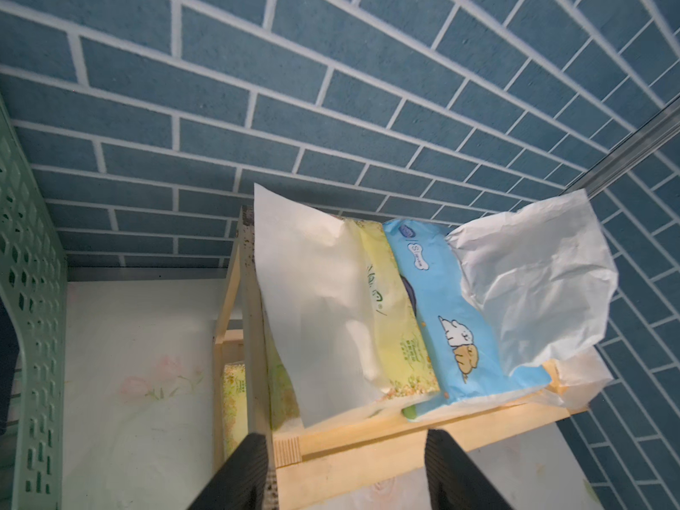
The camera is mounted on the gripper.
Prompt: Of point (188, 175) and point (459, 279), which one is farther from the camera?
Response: I'd go with point (188, 175).

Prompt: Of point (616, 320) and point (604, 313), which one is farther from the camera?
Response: I'd go with point (616, 320).

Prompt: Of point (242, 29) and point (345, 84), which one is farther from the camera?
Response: I'd go with point (345, 84).

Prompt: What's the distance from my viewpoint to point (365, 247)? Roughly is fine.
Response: Looks like 0.20 meters.

